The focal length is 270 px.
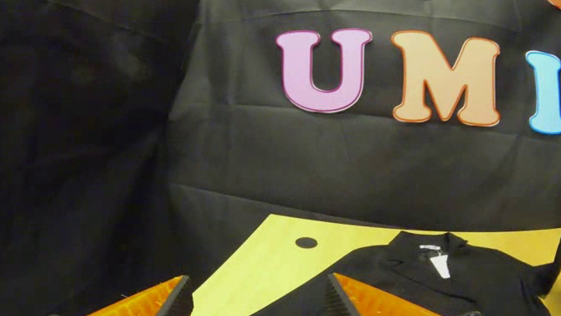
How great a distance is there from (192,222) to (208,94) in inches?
21.70

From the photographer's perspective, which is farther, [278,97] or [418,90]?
[278,97]

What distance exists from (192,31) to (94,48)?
50.1cm

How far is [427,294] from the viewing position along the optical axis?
335 mm

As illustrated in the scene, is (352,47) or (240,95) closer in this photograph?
(352,47)

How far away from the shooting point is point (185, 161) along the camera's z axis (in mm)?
913

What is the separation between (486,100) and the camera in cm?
58.5

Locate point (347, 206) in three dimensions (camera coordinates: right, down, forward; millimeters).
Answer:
(206, 170, 789)

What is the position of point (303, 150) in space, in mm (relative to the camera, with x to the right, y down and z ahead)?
(71, -26, 813)

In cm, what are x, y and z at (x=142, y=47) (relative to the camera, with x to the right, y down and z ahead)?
(-39.3, -36.4, 63.1)

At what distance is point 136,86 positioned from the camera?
65.0 centimetres

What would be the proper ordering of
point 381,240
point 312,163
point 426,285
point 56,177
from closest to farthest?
1. point 426,285
2. point 56,177
3. point 381,240
4. point 312,163

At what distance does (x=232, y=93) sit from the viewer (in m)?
0.886

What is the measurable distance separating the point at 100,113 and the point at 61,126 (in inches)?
5.14

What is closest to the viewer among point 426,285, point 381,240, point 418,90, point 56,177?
point 426,285

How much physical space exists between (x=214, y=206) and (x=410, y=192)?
66.0 cm

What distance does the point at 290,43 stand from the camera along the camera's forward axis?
789 mm

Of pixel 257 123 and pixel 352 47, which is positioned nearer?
pixel 352 47

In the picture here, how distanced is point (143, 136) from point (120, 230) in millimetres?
324

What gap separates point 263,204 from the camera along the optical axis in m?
0.877

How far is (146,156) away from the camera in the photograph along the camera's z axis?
749 millimetres

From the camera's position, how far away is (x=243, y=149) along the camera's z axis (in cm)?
88.7

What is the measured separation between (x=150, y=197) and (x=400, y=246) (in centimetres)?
76.7
